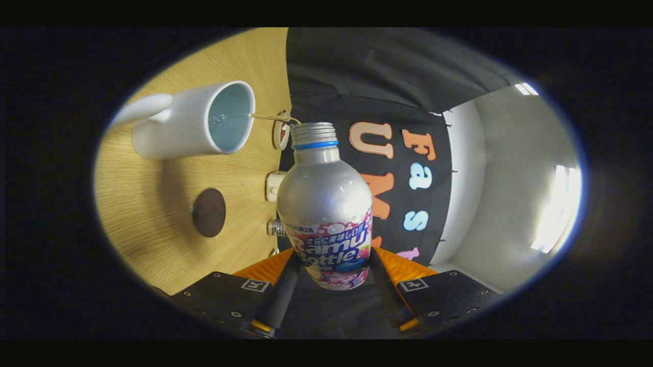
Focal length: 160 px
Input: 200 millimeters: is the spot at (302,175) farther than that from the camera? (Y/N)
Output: N.
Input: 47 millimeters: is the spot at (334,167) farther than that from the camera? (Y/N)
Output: Y.
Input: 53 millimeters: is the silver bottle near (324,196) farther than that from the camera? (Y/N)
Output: Y.
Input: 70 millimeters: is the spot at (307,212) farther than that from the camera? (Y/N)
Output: Y.
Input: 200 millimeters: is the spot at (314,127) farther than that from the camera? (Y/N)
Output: N.
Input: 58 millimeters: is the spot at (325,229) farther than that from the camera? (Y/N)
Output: Y.
